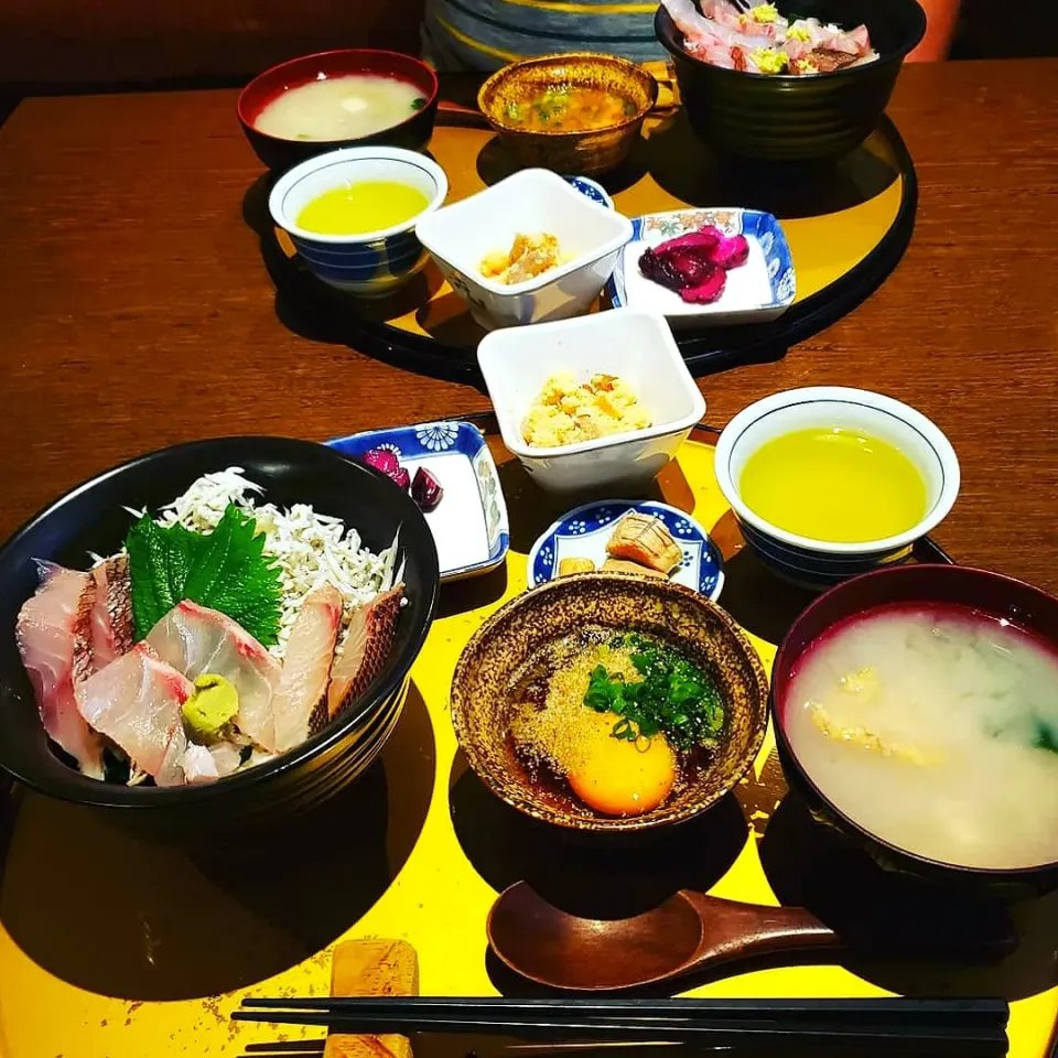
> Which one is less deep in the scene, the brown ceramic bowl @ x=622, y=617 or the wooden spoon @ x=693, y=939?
The wooden spoon, I think.
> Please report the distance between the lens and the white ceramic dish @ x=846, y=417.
It's roughly 57.4 cm from the lens.
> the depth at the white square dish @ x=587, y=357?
It's about 62.6 cm away.
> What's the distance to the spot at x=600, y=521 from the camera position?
About 58.9 cm.
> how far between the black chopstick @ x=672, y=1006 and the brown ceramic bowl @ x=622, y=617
Approximately 14.8 cm.
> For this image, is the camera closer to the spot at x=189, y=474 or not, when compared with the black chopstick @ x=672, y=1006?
No.
